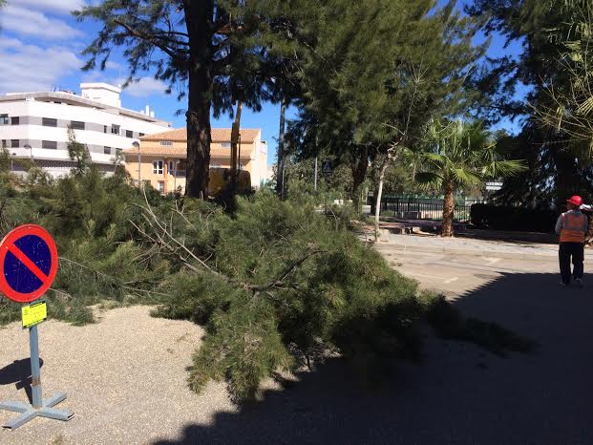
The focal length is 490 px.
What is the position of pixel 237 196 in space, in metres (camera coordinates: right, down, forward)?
(-0.80, -0.35, 6.61)

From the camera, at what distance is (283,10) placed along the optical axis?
9250mm

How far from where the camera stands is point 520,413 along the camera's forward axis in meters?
3.74

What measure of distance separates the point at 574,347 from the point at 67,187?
6.60m

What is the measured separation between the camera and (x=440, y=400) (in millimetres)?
3945

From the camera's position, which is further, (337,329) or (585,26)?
(585,26)

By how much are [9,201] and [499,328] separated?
6258 millimetres

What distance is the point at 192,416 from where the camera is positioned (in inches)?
140

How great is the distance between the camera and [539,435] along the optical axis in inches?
134

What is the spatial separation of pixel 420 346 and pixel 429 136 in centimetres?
1256

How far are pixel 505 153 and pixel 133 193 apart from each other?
13.5 m

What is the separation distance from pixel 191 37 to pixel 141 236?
7222mm

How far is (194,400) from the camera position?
379cm

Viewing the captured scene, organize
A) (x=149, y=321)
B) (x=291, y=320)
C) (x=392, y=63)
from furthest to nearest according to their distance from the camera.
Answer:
(x=392, y=63) > (x=149, y=321) > (x=291, y=320)

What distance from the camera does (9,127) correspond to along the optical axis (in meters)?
62.7

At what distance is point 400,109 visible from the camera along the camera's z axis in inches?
567

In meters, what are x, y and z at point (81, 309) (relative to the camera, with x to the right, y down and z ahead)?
(-2.40, 0.97, 5.48)

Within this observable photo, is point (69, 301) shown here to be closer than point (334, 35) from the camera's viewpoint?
Yes

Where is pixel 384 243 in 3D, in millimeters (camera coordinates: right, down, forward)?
(2618, 640, 14648)

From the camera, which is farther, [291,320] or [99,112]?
[99,112]

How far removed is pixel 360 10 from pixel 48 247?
26.4 feet

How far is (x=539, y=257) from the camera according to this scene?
13.1 meters

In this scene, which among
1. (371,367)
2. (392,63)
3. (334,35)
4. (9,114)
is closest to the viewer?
(371,367)
